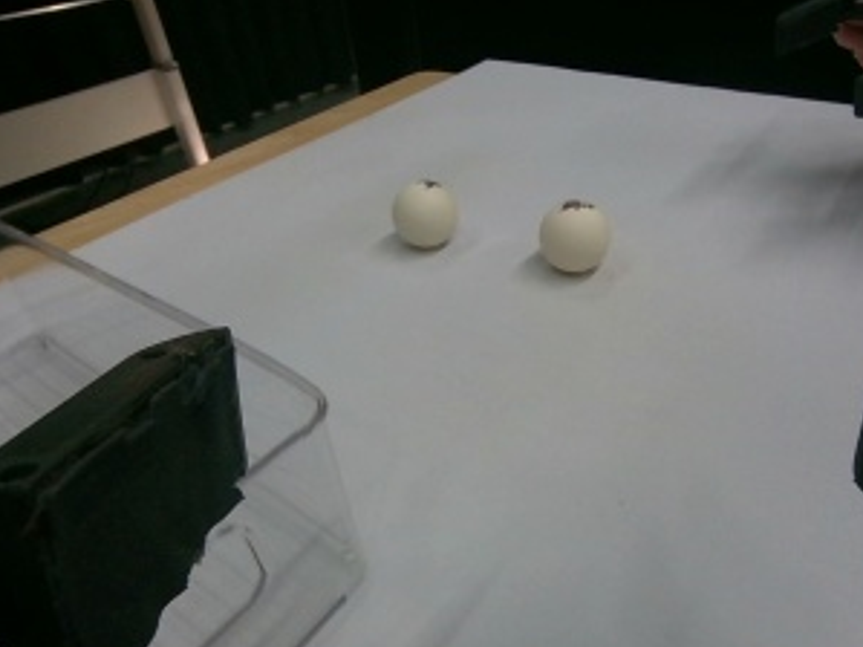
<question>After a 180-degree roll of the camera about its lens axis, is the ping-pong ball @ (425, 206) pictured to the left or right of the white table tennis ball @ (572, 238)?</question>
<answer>Right</answer>
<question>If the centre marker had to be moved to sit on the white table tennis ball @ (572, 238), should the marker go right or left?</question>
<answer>Right</answer>
